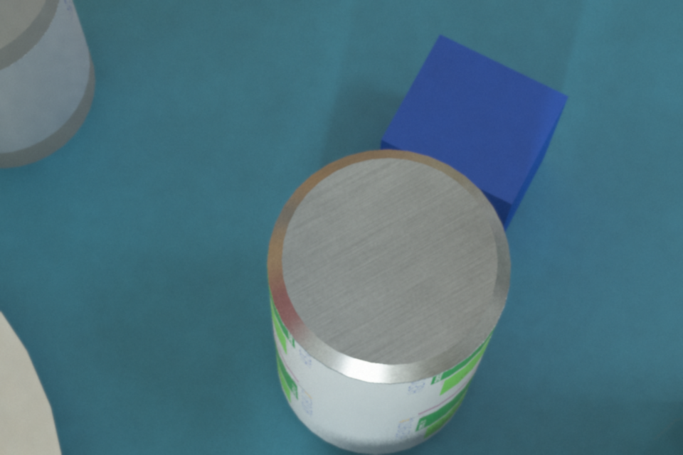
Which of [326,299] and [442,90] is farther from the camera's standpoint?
[442,90]

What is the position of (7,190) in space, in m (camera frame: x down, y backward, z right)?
(-0.013, -0.556, -0.118)

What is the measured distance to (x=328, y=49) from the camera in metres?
0.574

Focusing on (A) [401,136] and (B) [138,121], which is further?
(B) [138,121]

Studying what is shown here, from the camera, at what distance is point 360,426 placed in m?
0.479

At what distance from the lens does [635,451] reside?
20.91 inches

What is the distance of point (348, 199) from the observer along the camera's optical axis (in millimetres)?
428

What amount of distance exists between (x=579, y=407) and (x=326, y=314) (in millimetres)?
150

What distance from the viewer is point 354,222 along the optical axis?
1.397 ft

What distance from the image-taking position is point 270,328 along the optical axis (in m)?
0.542

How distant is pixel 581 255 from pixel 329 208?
0.501 feet

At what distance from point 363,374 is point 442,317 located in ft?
0.084

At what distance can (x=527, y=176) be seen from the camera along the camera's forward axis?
1.664ft

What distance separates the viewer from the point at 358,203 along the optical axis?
42.8 cm

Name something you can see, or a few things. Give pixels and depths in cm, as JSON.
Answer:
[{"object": "can", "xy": [384, 297], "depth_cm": 42.0}]

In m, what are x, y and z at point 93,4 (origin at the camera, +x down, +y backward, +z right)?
(-0.082, -0.578, -0.091)

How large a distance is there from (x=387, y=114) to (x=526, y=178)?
8.1 cm

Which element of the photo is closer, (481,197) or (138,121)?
(481,197)
